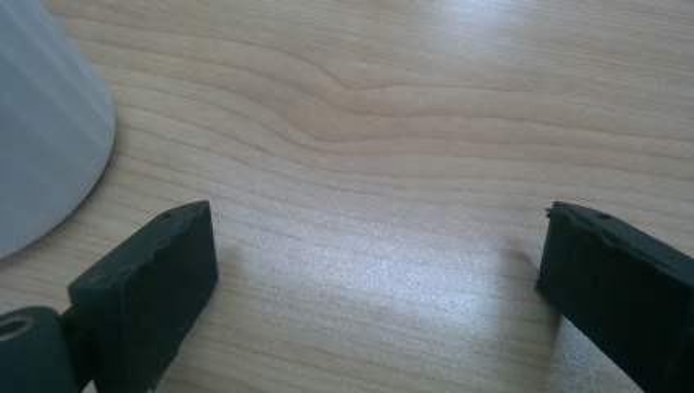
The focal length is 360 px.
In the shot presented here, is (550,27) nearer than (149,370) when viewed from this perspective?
No

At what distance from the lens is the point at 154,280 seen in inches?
2.46

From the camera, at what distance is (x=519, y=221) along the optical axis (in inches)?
4.25

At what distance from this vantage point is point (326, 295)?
3.89 inches

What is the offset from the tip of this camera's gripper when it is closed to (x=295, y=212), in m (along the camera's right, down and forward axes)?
(-0.024, -0.002, -0.003)

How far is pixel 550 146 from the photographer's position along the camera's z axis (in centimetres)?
11.9

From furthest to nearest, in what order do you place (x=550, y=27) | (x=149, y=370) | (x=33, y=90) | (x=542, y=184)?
(x=550, y=27) > (x=542, y=184) > (x=33, y=90) > (x=149, y=370)

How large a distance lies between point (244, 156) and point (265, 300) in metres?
0.048

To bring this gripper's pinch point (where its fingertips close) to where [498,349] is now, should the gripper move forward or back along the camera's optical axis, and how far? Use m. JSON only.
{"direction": "back", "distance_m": 0.020}

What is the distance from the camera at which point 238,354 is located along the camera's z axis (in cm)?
9.2

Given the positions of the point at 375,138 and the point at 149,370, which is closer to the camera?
the point at 149,370

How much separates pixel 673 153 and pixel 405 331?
10.9cm

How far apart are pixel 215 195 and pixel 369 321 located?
0.199ft

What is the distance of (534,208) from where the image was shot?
110 millimetres

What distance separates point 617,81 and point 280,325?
0.483 feet

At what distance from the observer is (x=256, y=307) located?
0.097m

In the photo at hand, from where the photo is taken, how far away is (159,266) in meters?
0.064

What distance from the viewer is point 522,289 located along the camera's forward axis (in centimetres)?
9.9

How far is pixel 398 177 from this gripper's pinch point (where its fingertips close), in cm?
1.5

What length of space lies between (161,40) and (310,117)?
74 millimetres

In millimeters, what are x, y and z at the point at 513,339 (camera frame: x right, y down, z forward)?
(44, 38, 94)

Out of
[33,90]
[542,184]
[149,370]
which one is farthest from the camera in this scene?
[542,184]

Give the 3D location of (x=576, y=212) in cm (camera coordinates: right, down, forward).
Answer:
(4.9, 0.3, 7.5)

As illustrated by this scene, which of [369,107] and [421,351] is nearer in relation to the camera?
[421,351]

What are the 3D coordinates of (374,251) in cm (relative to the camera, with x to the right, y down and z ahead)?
(0.8, 1.6, 10.4)

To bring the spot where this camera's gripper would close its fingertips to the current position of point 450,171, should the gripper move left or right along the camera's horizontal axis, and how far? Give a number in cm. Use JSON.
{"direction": "right", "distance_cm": 2.5}

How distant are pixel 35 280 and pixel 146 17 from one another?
0.112 meters
